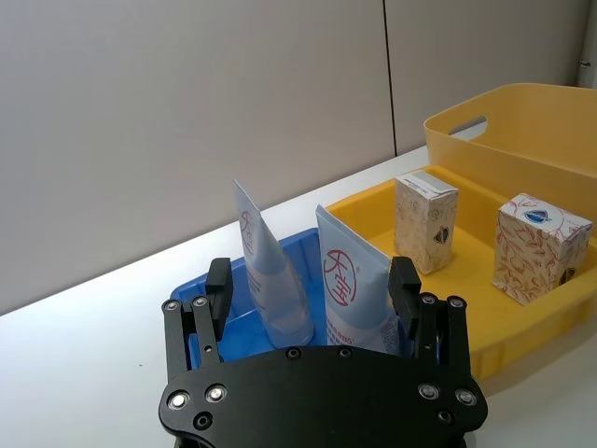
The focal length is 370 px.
What's the camera depth reading for the point at (465, 117), in centimeters?
52.5
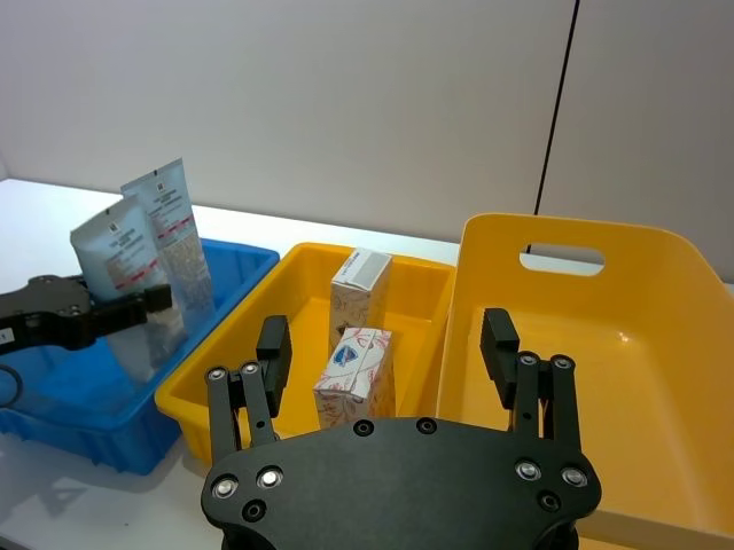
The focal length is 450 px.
What's the camera depth reading for the point at (508, 292), in centimeters?
48.8
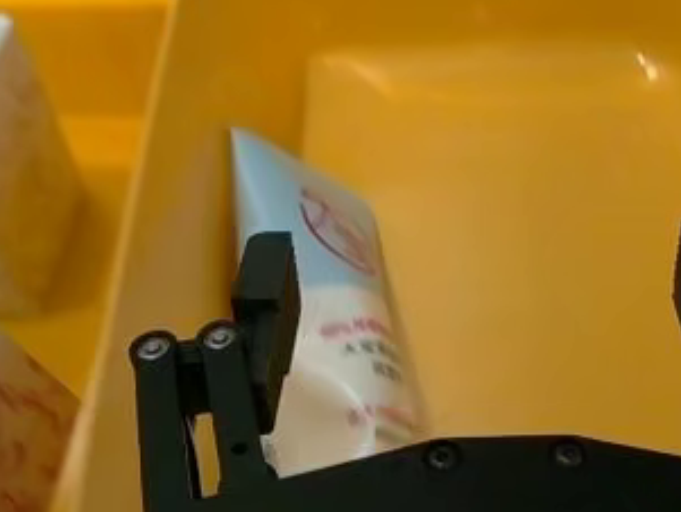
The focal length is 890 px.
What's the camera depth reading for the point at (584, 270), in centimeters?
34.2
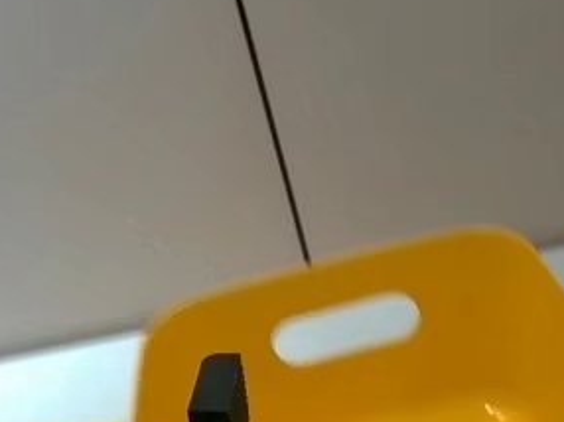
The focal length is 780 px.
What's the camera depth reading for the point at (223, 338), in centimeters?
39.6
